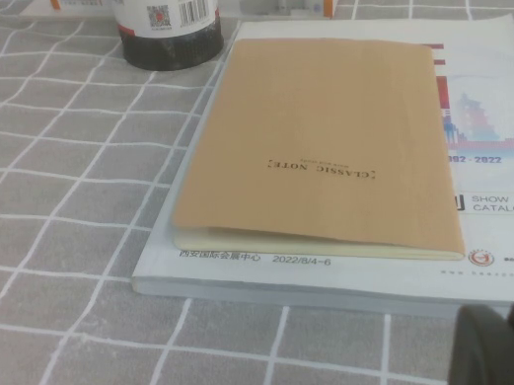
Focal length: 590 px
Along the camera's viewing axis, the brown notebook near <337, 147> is 0.339 metres out.
